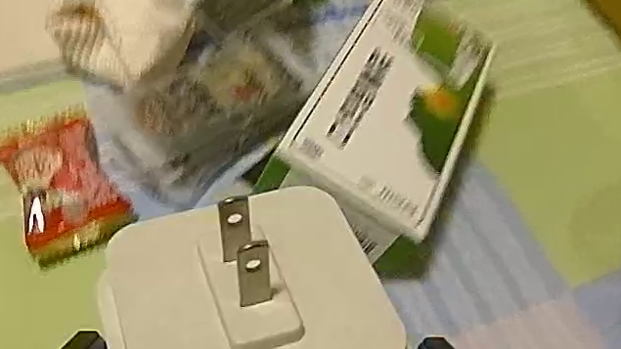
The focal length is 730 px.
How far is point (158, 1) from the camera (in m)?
0.29
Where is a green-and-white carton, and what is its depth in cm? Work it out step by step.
Location: (378, 136)
Edges: (321, 80), (453, 167)
Size in the image = sqrt((453 - 321)**2 + (167 - 80)**2) = 158 px
Physical size ~ 5.5 cm
Distance from the camera = focal length * physical size / size in the image = 730 * 5.5 / 158 = 25.4 cm
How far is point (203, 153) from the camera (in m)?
0.27
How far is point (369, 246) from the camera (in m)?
0.24
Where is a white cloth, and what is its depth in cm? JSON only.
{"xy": [117, 21], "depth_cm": 28.5}
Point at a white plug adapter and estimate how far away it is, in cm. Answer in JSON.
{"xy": [253, 334], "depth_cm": 12.9}
